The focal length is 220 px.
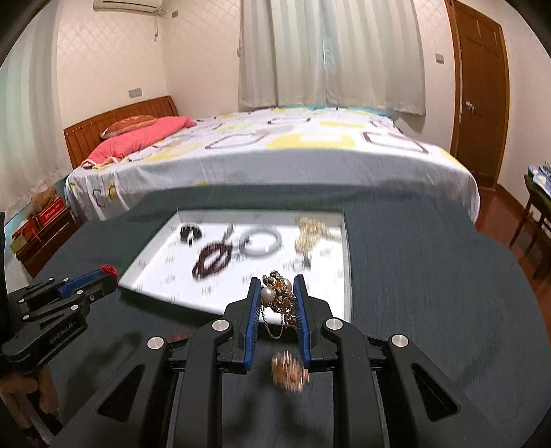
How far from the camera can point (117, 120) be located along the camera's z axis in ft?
4.283

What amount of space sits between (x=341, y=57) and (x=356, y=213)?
164.3 centimetres

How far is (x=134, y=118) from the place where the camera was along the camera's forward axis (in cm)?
118.9

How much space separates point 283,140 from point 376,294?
54.7 centimetres

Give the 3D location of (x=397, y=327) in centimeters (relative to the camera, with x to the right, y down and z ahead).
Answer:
(14.1, 11.8, 19.8)

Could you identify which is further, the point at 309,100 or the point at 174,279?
the point at 309,100

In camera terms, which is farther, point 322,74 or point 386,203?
point 322,74

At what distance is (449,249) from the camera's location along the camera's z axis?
11.29 inches

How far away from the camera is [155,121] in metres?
1.341

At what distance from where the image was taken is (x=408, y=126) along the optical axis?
4.995ft

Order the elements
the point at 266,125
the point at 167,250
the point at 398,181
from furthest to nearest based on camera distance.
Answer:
the point at 266,125, the point at 398,181, the point at 167,250

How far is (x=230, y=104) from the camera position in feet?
6.086

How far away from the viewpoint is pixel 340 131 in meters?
0.713

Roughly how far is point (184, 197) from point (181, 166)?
15.6 cm

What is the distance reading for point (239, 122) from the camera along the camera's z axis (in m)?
1.212

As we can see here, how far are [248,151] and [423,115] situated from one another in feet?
5.922

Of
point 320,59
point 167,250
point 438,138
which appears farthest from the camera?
point 438,138

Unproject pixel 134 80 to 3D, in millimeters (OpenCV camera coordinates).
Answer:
(-1354, -1389, 1392)

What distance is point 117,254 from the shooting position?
0.361 m

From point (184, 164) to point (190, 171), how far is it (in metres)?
0.036

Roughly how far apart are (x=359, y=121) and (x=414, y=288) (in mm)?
1011

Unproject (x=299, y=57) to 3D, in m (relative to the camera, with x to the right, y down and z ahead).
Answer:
(0.191, -1.387, 1.400)

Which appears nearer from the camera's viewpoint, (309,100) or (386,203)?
(386,203)
